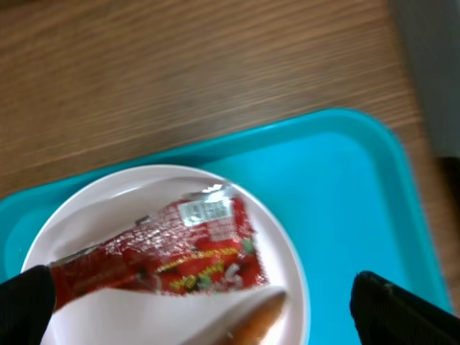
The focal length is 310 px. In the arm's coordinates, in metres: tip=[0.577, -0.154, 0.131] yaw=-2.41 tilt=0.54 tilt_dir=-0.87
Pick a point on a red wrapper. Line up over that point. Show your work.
Red wrapper: at (185, 253)
Going straight down, the gripper lands at: (199, 240)
Error right in the picture: about -0.008 m
Error up in the picture: about -0.008 m
Picture right, in the arm's axes = (cos(yaw), sin(yaw)) = (cos(-2.41), sin(-2.41)) = (-0.744, -0.668)
Picture up, in the arm's axes = (-sin(yaw), cos(yaw)) = (0.668, -0.744)
Move = error right * picture right + error up * picture up = -0.008 * (-0.744, -0.668) + (-0.008) * (0.668, -0.744) = (0.001, 0.011) m
Target = tip + move = (0.577, -0.154) + (0.001, 0.011) = (0.578, -0.143) m
Length of the move = sqrt(0.001^2 + 0.011^2) = 0.011 m
Already lined up (within 0.02 m)? 0.011 < 0.02, so yes
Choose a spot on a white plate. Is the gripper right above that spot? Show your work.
White plate: at (114, 316)
Going straight down, the gripper lands at: (199, 240)
Error right in the picture: about -0.058 m
Error up in the picture: about -0.057 m
Picture right, in the arm's axes = (cos(yaw), sin(yaw)) = (cos(-2.41), sin(-2.41)) = (-0.744, -0.668)
Picture up, in the arm's axes = (-sin(yaw), cos(yaw)) = (0.668, -0.744)
Move = error right * picture right + error up * picture up = -0.058 * (-0.744, -0.668) + (-0.057) * (0.668, -0.744) = (0.005, 0.081) m
Target = tip + move = (0.577, -0.154) + (0.005, 0.081) = (0.582, -0.073) m
Length of the move = sqrt(0.005^2 + 0.081^2) = 0.081 m
Lined up (within 0.02 m)? 0.081 >= 0.02, so no
